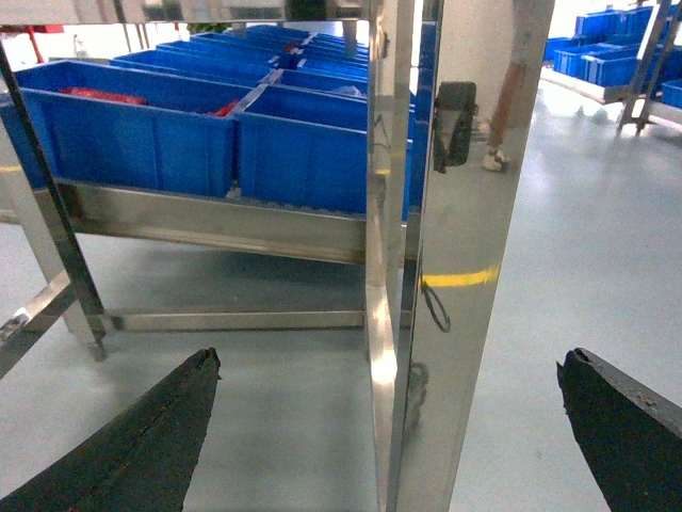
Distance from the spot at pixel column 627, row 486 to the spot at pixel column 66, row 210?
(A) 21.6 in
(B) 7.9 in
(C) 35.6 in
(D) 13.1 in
(C)

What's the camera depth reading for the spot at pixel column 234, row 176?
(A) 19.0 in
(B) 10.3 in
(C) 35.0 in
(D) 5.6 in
(C)

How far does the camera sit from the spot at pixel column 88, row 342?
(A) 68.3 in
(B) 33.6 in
(B)

